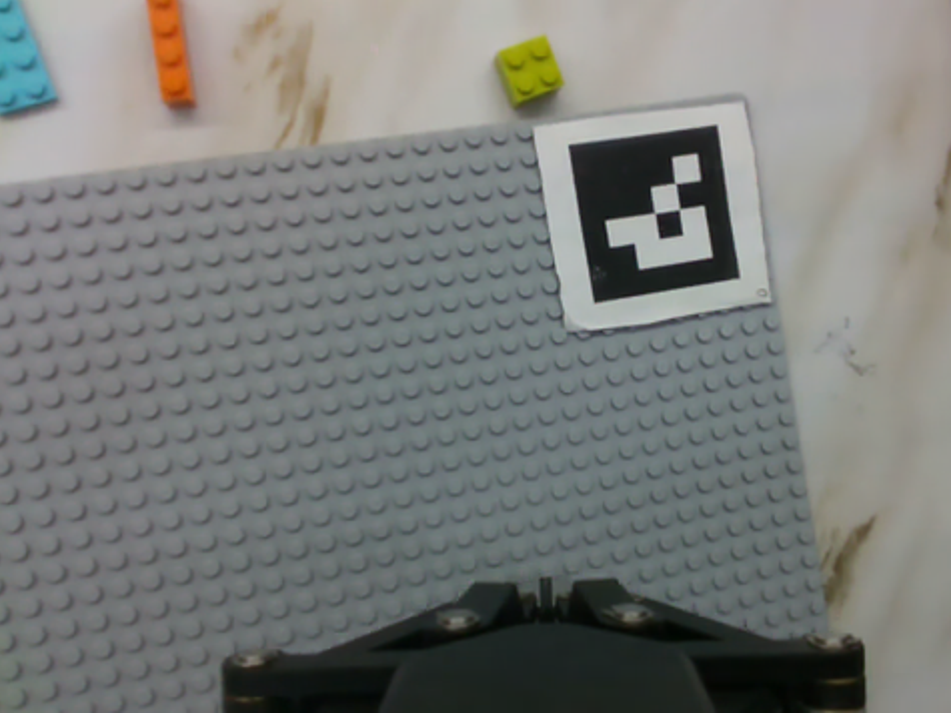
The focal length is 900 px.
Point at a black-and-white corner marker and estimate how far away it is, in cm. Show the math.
Pixel: (649, 181)
Endpoints: (638, 112), (671, 318)
Size in the image = sqrt((671 - 638)^2 + (318 - 112)^2) = 209 px
Physical size: about 6.6 cm
Distance from the camera = focal length * physical size / size in the image = 900 * 6.6 / 209 = 28.4 cm
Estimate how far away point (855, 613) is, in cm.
31.0
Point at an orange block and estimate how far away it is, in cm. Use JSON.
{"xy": [169, 31], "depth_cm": 24.8}
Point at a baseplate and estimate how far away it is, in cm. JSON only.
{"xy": [277, 423], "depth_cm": 26.5}
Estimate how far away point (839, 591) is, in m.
0.31
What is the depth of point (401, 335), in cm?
27.2
